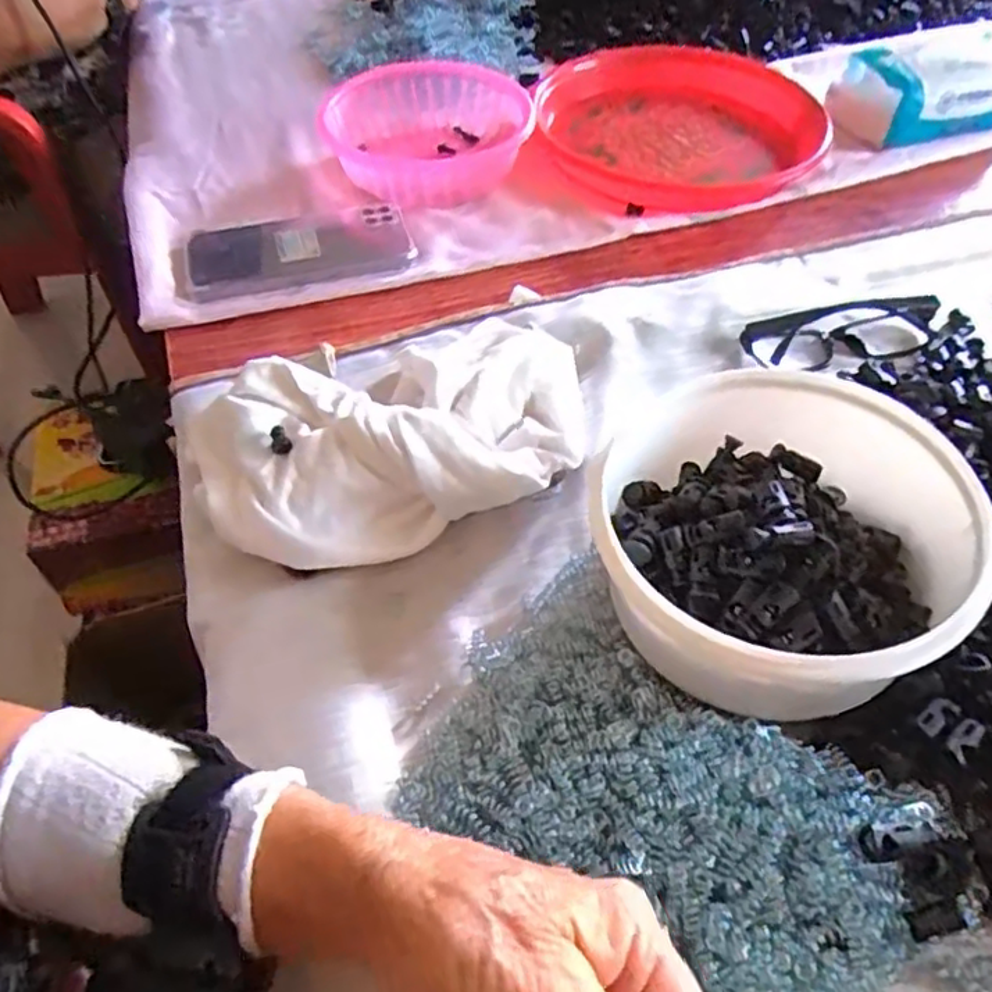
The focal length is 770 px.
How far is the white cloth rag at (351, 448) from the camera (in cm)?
43.3
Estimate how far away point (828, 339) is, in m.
0.489
